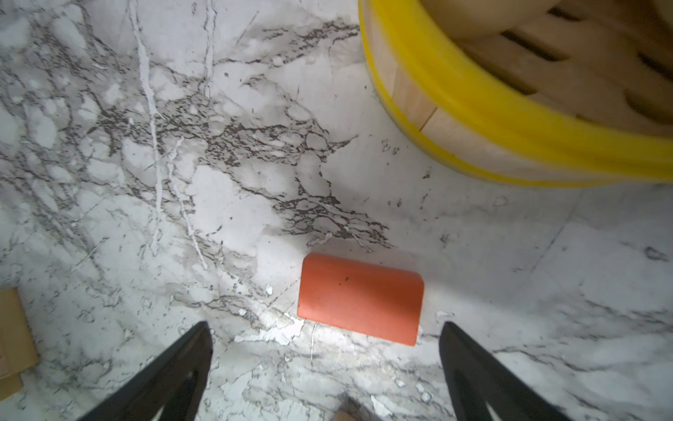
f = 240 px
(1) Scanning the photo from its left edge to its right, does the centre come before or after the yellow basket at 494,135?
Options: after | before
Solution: before
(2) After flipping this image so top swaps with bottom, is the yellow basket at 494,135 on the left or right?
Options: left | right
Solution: right
